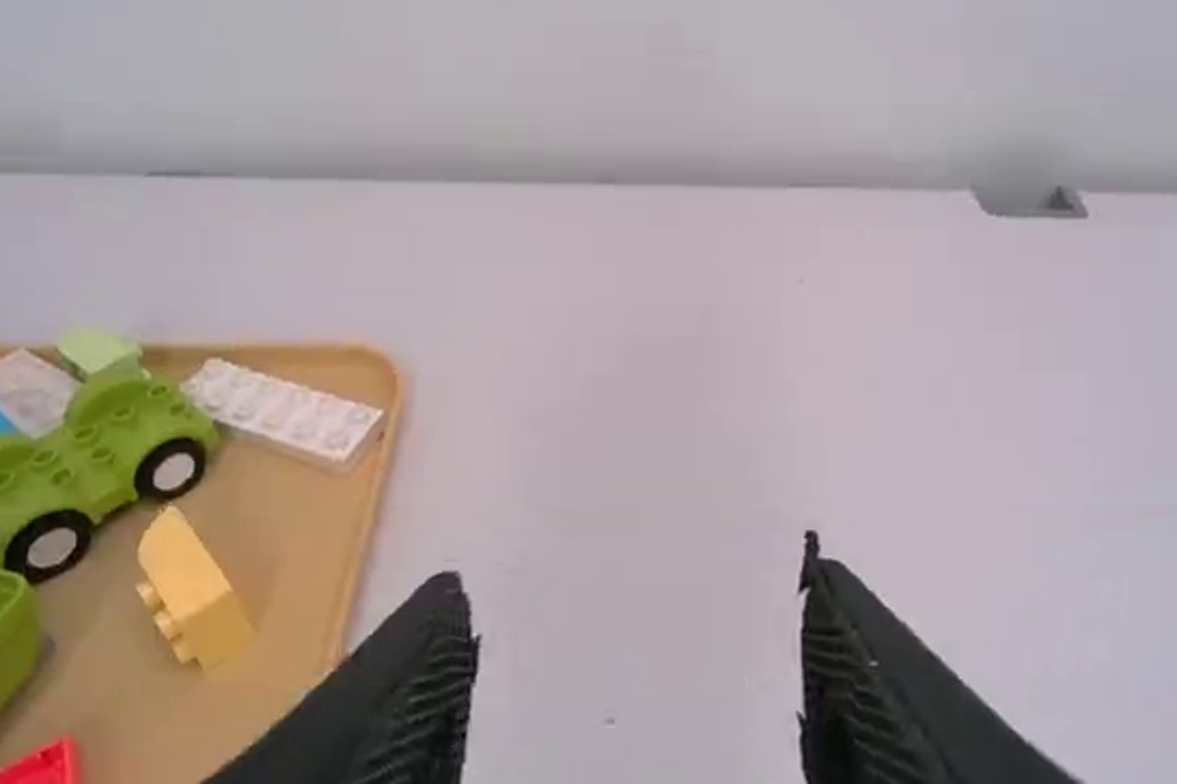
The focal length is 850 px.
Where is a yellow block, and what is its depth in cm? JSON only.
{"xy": [195, 591], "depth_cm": 28.3}
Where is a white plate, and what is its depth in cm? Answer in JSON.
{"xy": [287, 410], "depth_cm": 37.7}
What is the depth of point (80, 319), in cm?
44.1
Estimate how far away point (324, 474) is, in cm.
36.0
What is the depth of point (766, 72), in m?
0.533
